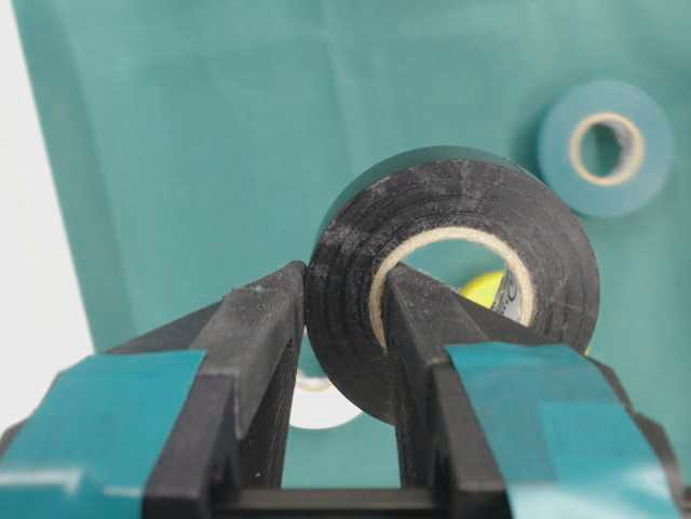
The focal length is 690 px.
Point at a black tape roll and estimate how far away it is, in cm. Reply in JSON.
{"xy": [421, 194], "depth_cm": 14.1}
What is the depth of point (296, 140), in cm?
38.5
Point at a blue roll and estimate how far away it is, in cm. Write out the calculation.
Pixel: (615, 105)
Opposite edges: (559, 101), (654, 196)
Span in pixels = √((654 - 559)² + (196 - 101)²) = 134 px
Real span ≈ 7.2 cm
Distance from the camera = focal length × real span / span in pixels = 690 × 7.2 / 134 = 37.1 cm
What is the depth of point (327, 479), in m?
0.40
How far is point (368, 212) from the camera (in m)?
0.14
